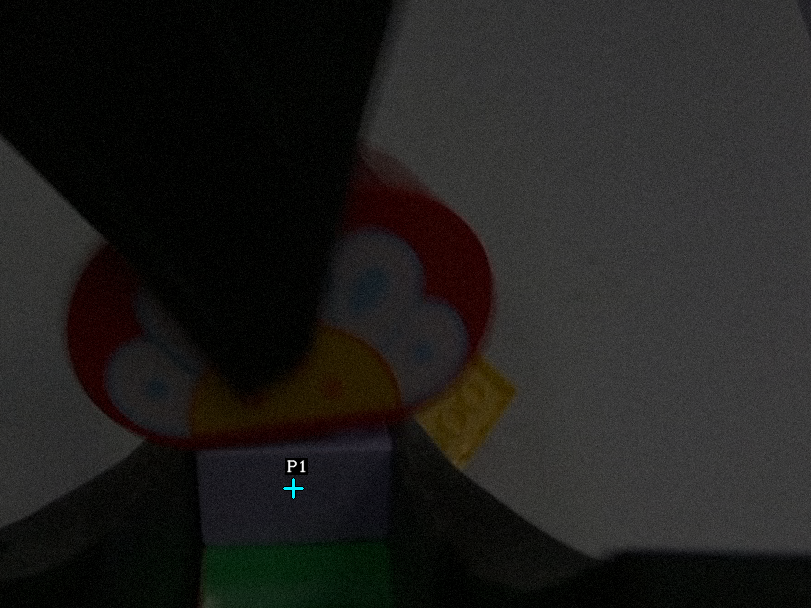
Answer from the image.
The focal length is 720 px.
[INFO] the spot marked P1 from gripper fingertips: 3.4 cm.
